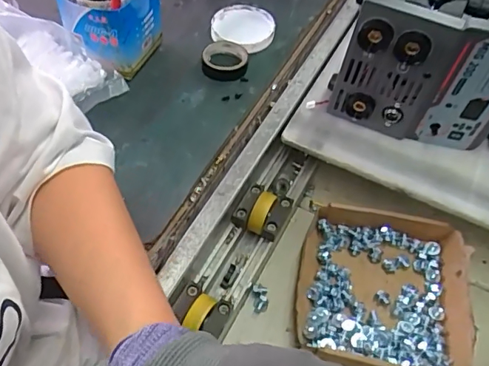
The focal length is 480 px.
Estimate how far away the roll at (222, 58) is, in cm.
62.1
